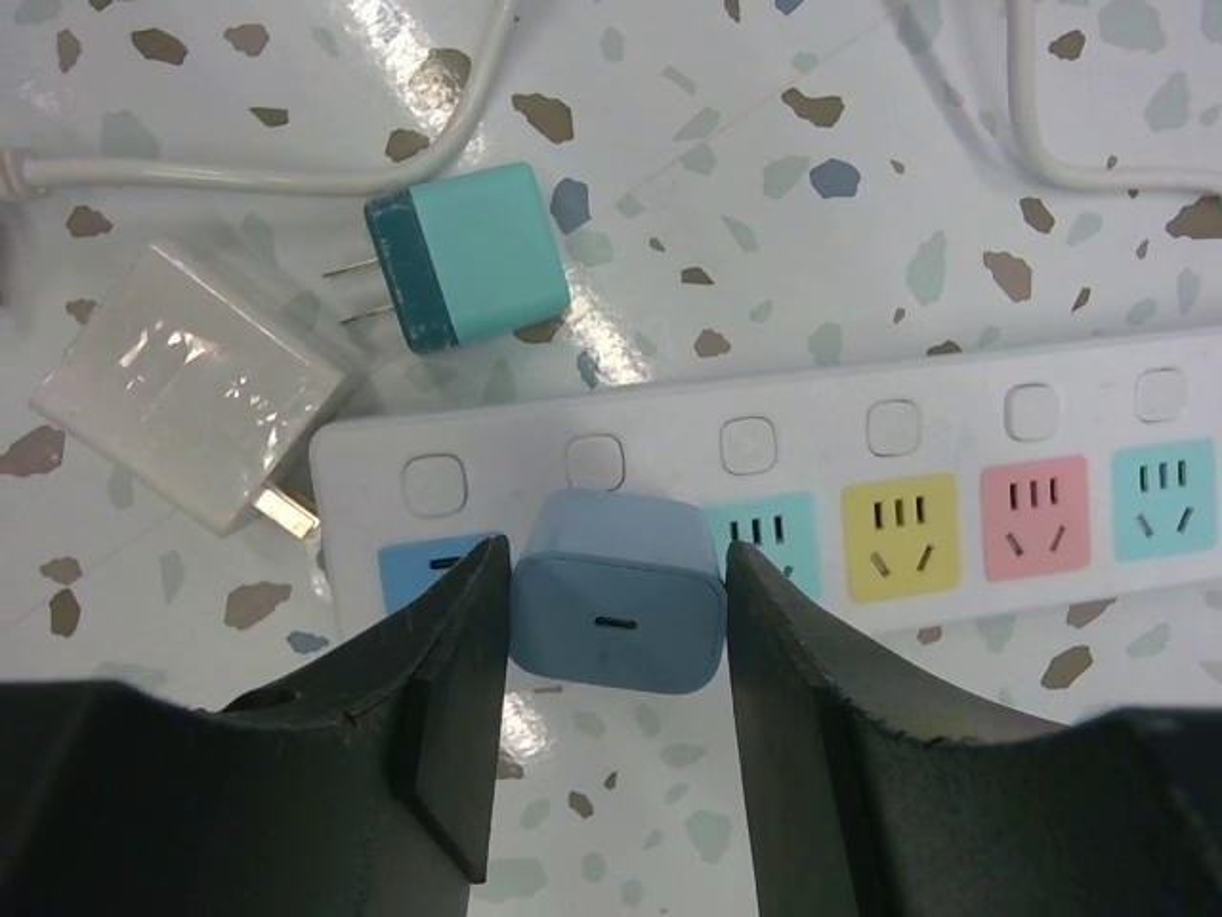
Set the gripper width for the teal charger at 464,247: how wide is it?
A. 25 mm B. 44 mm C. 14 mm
B.

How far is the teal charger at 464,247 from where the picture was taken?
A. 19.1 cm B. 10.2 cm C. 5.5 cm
A.

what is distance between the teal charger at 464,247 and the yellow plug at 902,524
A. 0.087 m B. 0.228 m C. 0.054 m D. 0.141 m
D.

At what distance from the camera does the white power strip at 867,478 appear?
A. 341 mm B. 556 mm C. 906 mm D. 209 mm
D.

